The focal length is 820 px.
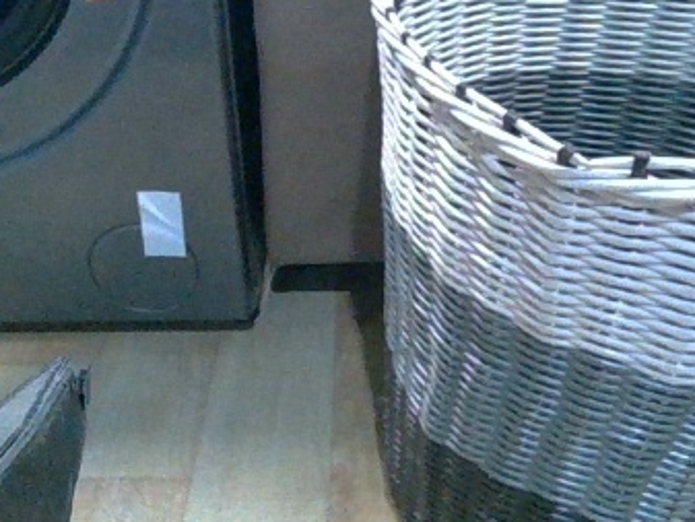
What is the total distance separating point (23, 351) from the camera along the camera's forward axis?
2.910 ft

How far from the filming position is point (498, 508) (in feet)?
1.873

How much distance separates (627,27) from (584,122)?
0.301ft

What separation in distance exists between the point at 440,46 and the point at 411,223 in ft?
0.684

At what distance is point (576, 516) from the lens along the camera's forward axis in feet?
1.748

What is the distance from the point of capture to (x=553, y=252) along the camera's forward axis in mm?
420

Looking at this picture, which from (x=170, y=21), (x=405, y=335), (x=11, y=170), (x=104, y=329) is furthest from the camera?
(x=104, y=329)

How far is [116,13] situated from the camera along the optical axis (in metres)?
0.674

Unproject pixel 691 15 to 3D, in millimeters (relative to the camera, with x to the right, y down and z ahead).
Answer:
(290, -206, 677)

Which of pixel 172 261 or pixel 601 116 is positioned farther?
pixel 172 261

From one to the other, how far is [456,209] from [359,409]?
16.24 inches

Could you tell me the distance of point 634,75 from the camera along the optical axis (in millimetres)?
716

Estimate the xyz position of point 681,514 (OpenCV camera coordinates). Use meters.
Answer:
(0.197, 0.149, 0.499)

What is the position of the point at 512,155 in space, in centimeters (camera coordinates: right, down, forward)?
(8.2, -5.2, 40.6)

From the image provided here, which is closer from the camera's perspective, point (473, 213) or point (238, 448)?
point (473, 213)

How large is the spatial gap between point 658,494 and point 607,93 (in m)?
0.373

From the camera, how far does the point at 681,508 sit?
49.5cm

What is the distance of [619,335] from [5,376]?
65.9 cm

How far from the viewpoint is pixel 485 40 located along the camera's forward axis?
26.96 inches

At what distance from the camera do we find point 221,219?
0.794m

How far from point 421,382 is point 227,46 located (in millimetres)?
334

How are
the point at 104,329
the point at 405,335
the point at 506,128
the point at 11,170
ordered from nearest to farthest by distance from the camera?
1. the point at 506,128
2. the point at 405,335
3. the point at 11,170
4. the point at 104,329

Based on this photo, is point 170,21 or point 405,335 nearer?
point 405,335
